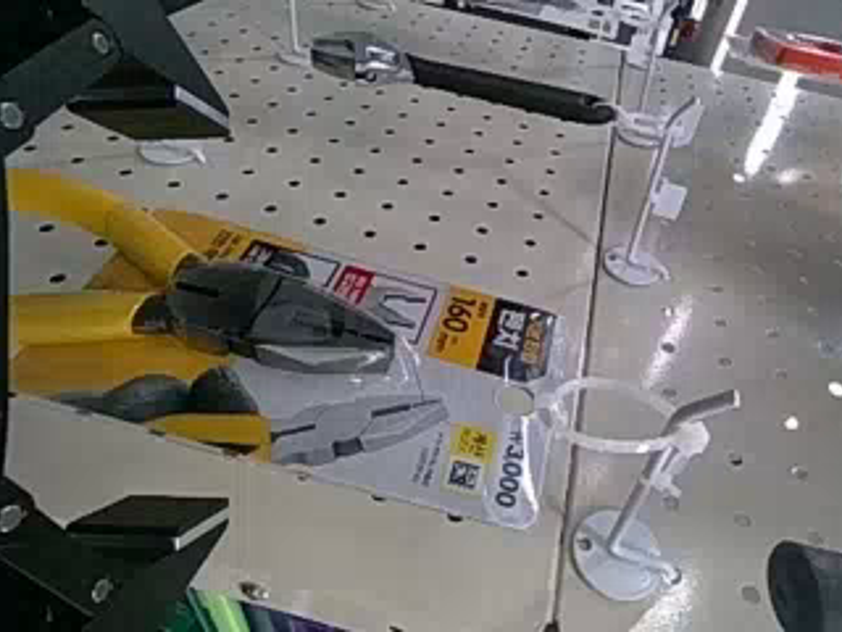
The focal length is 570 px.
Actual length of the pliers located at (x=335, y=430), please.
0.042 m
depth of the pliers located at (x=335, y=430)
0.139 m
